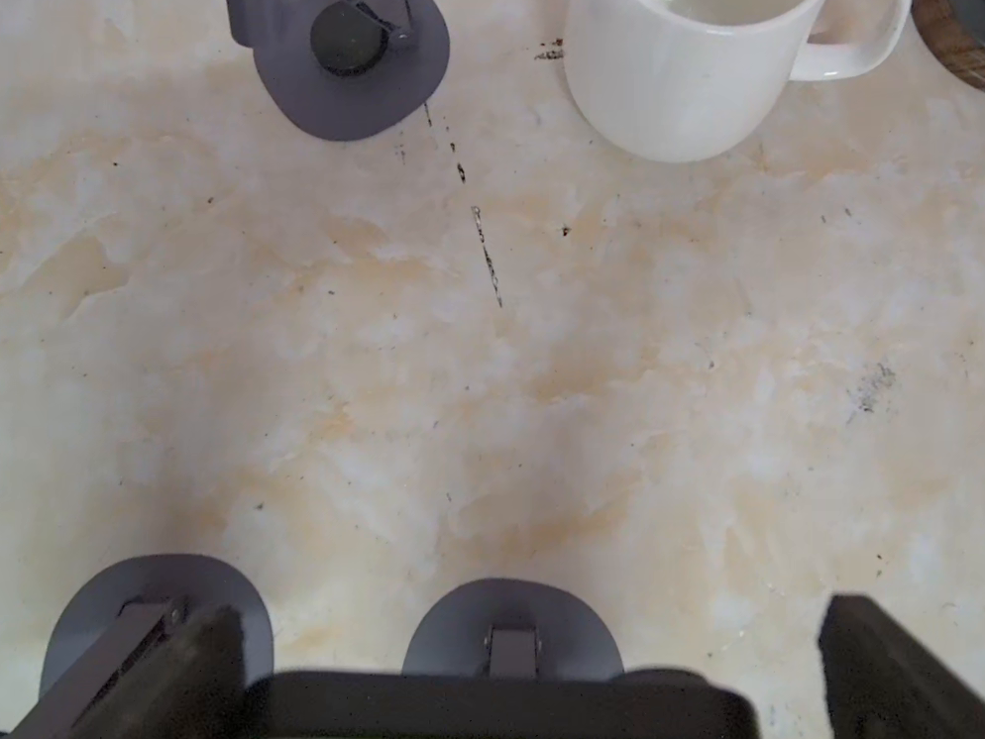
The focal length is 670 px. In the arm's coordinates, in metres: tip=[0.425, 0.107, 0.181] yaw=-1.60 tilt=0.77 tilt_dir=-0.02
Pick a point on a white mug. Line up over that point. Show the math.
White mug: at (644, 47)
Where the gripper would land: (527, 658)
Gap right in the picture ≈ 0.039 m
Gap up in the picture ≈ 0.153 m
Picture right, in the arm's axes = (cos(yaw), sin(yaw)) = (cos(-1.60), sin(-1.60)) = (-0.029, -1.000)
Picture up, in the arm's axes = (-sin(yaw), cos(yaw)) = (1.000, -0.029)
Move = gap right · picture right + gap up · picture up = 0.039 · (-0.029, -1.000) + 0.153 · (1.000, -0.029) = (0.152, -0.043) m
New position = tip + move = (0.425, 0.107) + (0.152, -0.043) = (0.577, 0.064) m
Length of the move = √(0.152² + (-0.043)²) = 0.158 m
Lined up to begin with (within 0.02 m)? 0.158 ≥ 0.02, so no
